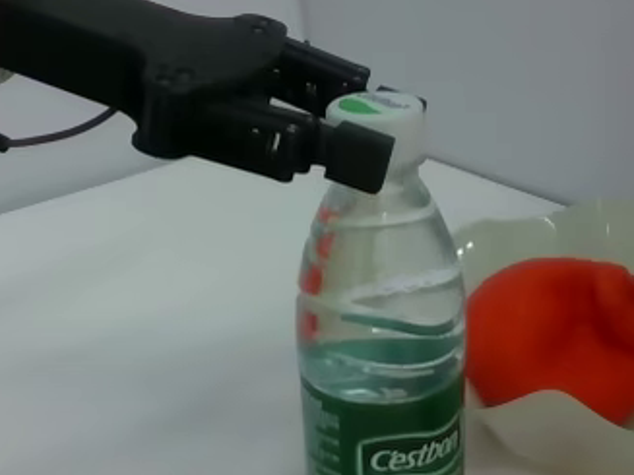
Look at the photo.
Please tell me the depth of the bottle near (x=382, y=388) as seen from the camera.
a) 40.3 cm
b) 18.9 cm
a
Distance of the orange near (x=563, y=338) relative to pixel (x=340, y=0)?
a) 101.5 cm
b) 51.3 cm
b
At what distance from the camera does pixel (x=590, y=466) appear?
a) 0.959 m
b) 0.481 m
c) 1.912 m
b
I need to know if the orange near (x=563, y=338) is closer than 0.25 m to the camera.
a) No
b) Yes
a
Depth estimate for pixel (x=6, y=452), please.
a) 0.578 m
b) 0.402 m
a
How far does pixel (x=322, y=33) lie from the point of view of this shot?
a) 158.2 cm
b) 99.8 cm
b
